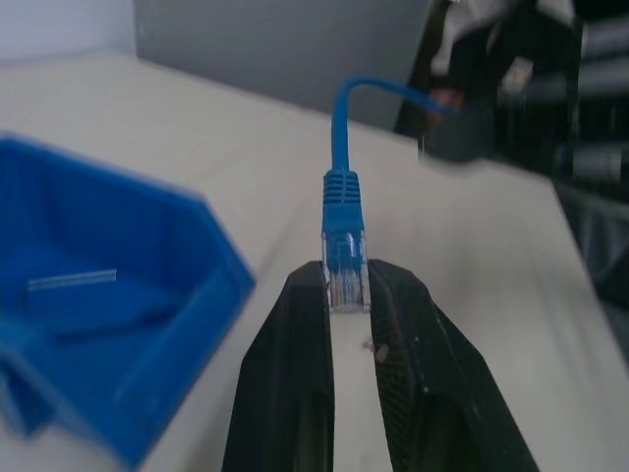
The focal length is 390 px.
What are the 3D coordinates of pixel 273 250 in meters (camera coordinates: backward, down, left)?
(-0.328, 0.011, 0.034)

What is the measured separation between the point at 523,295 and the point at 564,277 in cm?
9.2

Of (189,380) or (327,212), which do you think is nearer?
(327,212)

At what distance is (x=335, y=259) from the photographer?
96 millimetres

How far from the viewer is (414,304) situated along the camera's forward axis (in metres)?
0.07

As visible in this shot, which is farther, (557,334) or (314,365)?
(557,334)

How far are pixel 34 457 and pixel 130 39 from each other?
852 mm

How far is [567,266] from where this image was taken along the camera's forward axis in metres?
0.45

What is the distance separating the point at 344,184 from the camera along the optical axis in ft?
0.37

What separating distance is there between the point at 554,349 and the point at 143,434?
0.31 m

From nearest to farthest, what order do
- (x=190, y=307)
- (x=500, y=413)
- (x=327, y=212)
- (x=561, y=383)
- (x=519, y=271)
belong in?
(x=500, y=413), (x=327, y=212), (x=190, y=307), (x=561, y=383), (x=519, y=271)

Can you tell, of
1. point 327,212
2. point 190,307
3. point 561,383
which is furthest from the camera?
point 561,383

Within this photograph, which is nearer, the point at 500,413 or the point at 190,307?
the point at 500,413

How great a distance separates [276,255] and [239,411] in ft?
0.87

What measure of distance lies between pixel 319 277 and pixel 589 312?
0.40 metres

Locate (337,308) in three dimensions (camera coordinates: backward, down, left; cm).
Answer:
(-8.7, 1.6, -0.5)

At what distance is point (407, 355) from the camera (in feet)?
0.21

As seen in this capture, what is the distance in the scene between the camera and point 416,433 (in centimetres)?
6.1

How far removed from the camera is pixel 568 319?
0.36 metres

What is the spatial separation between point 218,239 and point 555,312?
323 millimetres

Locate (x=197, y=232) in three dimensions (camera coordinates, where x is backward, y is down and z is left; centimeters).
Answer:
(-22.4, -0.3, 6.8)

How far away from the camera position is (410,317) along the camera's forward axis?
0.07 meters

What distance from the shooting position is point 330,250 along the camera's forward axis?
98 millimetres
